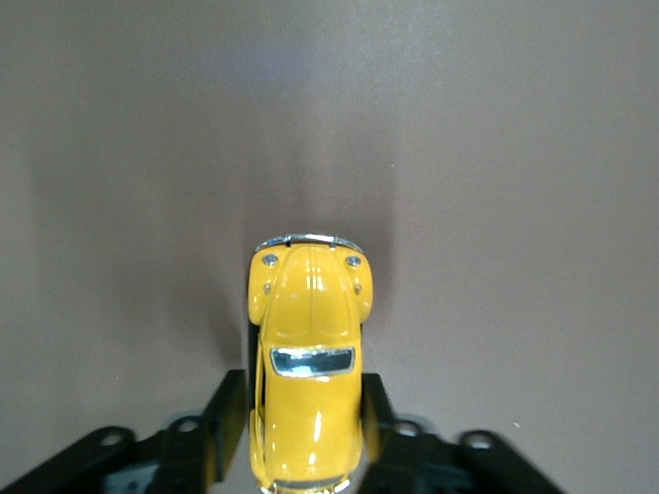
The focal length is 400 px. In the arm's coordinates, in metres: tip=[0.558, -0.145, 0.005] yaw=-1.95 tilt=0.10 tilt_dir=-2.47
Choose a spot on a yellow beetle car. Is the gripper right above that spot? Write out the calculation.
Yellow beetle car: pixel (308, 360)
Going straight down, the gripper lands at: (305, 393)
Error right in the picture ≈ 0.000 m
Error up in the picture ≈ 0.026 m
Picture right, in the arm's axes = (cos(yaw), sin(yaw)) = (cos(-1.95), sin(-1.95)) = (-0.370, -0.929)
Picture up, in the arm's axes = (-sin(yaw), cos(yaw)) = (0.929, -0.370)
Move = error right * picture right + error up * picture up = 0.000 * (-0.370, -0.929) + 0.026 * (0.929, -0.370) = (0.024, -0.010) m
New position = tip + move = (0.558, -0.145) + (0.024, -0.010) = (0.582, -0.155) m
Length of the move = sqrt(0.024^2 + (-0.010)^2) = 0.026 m
Lined up (within 0.02 m)? 0.026 >= 0.02, so no
